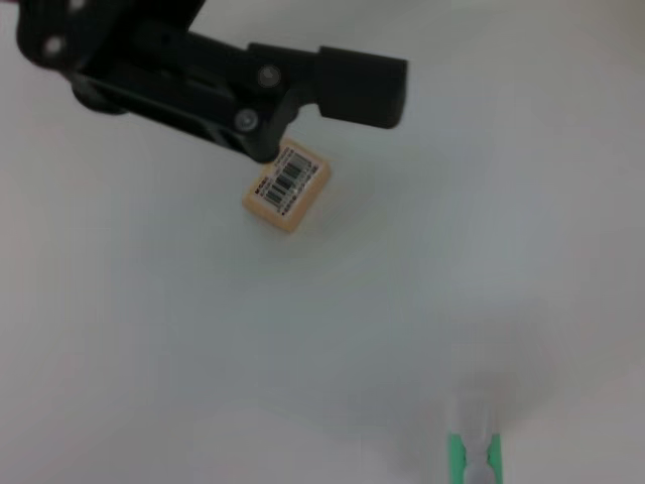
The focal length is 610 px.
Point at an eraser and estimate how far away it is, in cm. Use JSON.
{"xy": [283, 194], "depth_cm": 23.6}
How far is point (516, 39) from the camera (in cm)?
25.2
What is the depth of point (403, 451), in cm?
22.3
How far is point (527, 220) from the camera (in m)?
0.236
